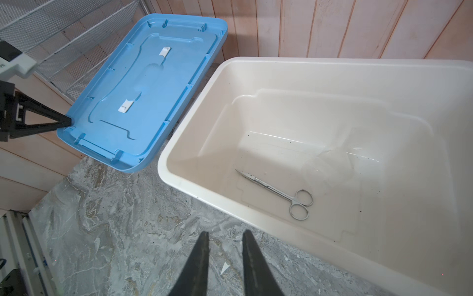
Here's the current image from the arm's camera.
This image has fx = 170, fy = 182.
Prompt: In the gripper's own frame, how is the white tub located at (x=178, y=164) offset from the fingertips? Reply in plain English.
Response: It's 2.4 inches to the left, 1.6 inches down and 5.3 inches forward in the gripper's frame.

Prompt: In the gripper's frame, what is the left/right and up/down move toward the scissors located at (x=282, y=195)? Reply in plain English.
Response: The alignment correction needed for the scissors located at (x=282, y=195) in the end effector's frame is 4.4 inches to the right and 5.3 inches down.

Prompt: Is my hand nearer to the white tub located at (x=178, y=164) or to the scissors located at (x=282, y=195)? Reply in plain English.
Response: The white tub is nearer.

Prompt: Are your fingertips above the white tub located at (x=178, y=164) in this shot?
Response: No.

